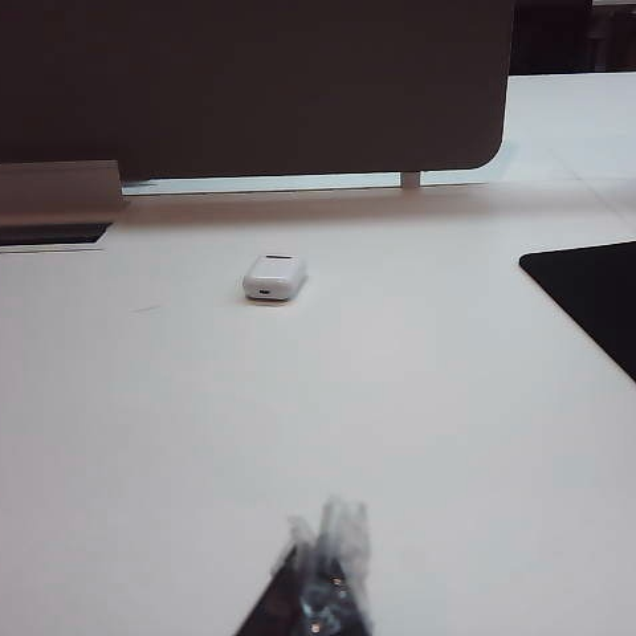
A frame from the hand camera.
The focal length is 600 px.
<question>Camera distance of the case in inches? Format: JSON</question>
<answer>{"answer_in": 18.6}</answer>
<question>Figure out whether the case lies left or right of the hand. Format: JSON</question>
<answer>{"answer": "left"}</answer>
